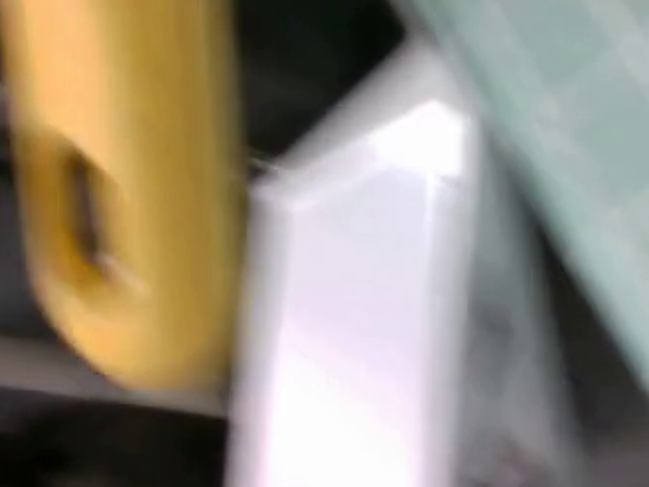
What distance separates the point at (610, 418) from the camera? Reply in plain English. Answer: The point at (610, 418) lies at roughly 432 millimetres from the camera.
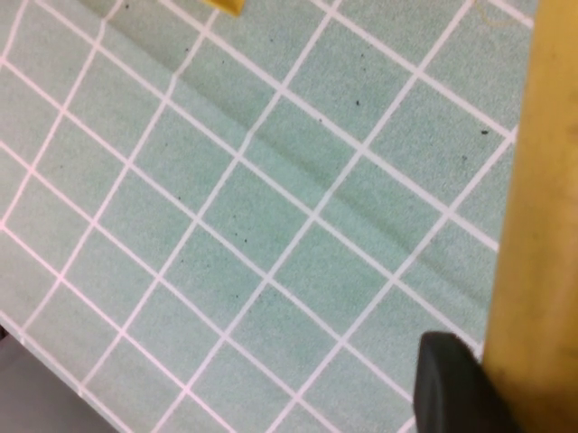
What distance separates the point at (50, 286) from the camera? Reply in plain English. Answer: The point at (50, 286) lies at roughly 317 millimetres from the camera.
